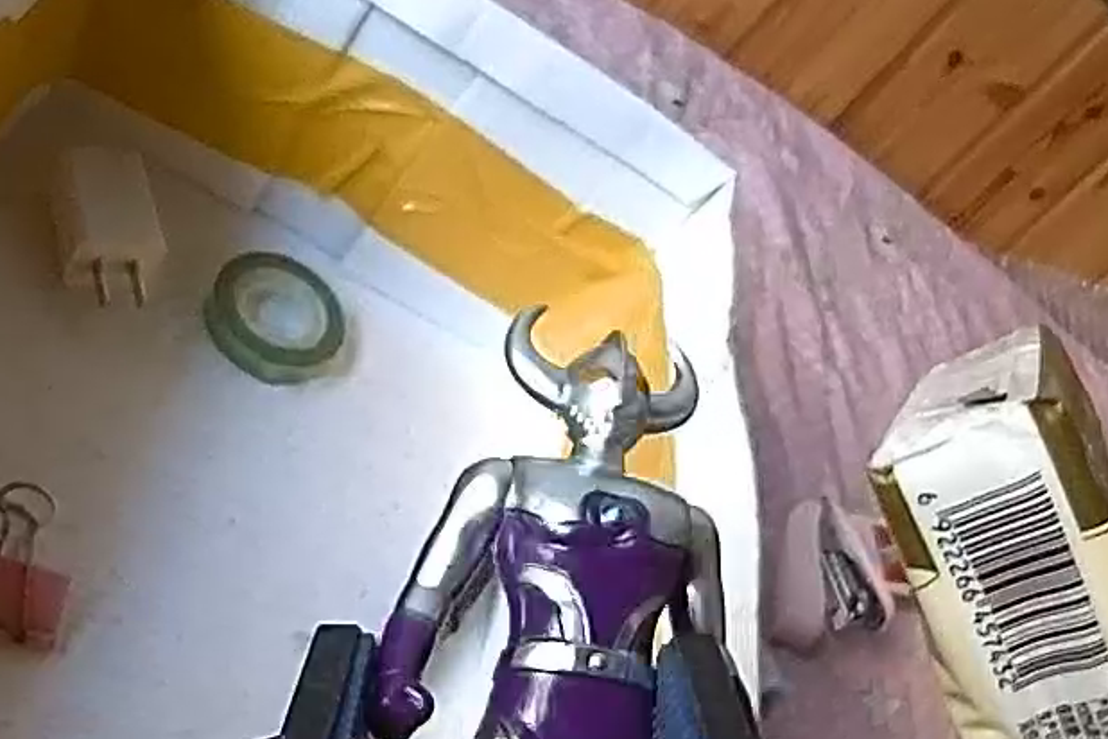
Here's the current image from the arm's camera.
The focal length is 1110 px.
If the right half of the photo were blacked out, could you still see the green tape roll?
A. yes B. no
A

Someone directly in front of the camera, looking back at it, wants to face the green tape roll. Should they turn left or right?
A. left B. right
B

